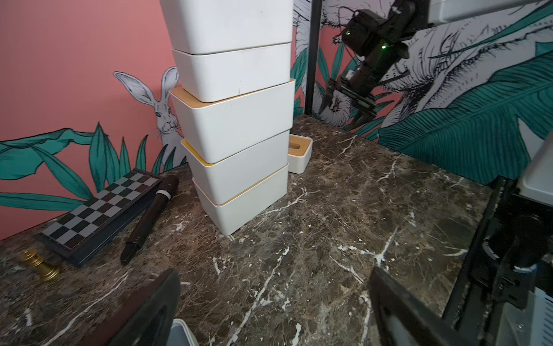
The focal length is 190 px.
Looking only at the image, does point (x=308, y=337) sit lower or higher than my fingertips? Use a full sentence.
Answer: Point (x=308, y=337) is lower in the image.
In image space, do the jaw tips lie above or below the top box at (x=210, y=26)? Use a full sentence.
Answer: The jaw tips appear below the top box at (x=210, y=26) in the picture.
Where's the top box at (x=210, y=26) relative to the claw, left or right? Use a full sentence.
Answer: To grasp the top box, the jaws have to slide left.
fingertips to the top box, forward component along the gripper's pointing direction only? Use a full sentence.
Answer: The axial distance from the jaws to the top box is 23.1 centimetres.
